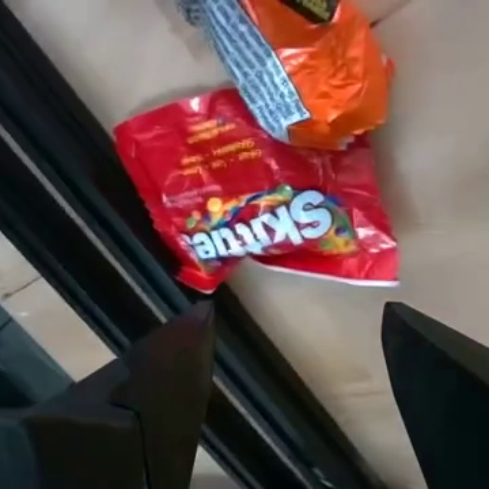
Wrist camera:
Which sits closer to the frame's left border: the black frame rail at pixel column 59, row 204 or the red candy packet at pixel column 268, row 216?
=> The black frame rail.
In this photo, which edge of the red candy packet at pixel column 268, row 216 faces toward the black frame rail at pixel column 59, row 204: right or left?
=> Left.
